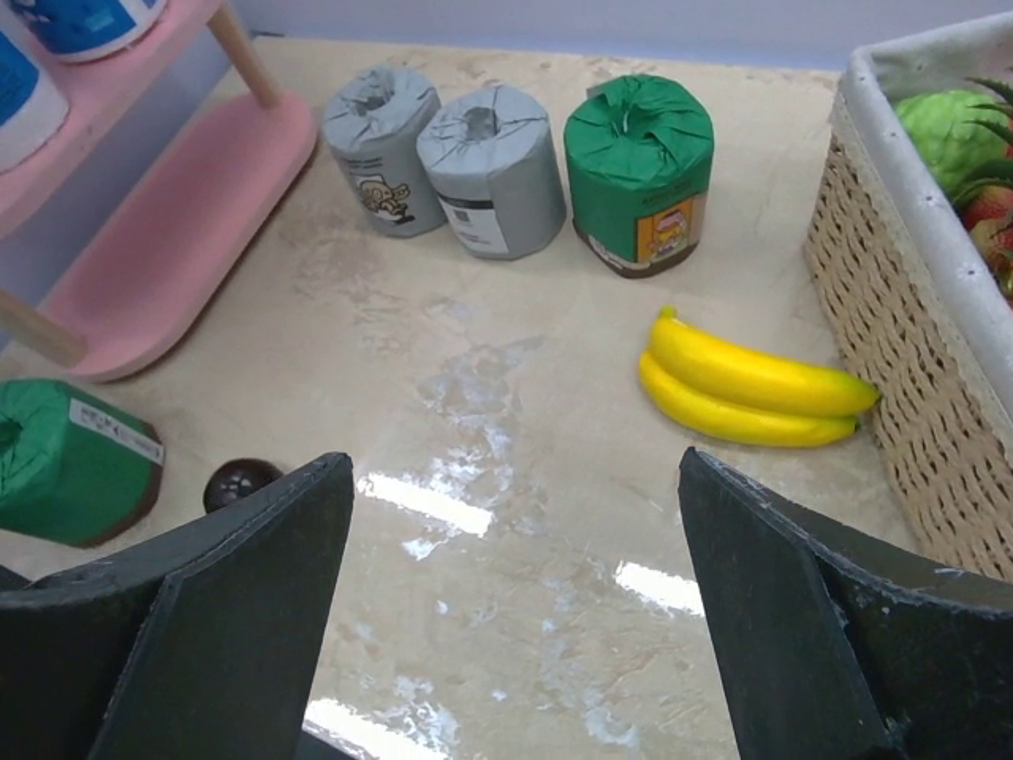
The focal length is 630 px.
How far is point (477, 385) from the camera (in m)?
0.52
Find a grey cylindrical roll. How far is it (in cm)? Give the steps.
Location: (486, 154)
Endpoints: (466, 97), (535, 250)
Span in the image = sqrt((535 - 466)^2 + (250 - 97)^2) = 168 px
Physical span ≈ 13.9 cm
Distance = focal length * physical span / span in the image = 630 * 13.9 / 168 = 52.1 cm
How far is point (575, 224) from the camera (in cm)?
56.7
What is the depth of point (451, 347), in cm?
54.4
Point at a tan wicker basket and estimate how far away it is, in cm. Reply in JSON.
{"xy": [909, 336], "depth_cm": 35.9}
